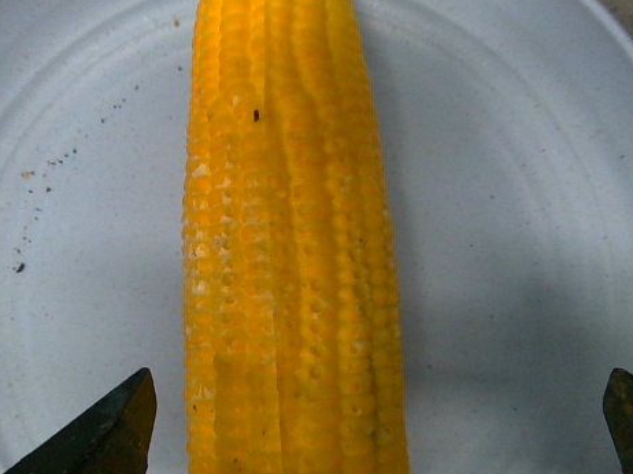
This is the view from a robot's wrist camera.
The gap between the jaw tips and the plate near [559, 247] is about 77 mm.
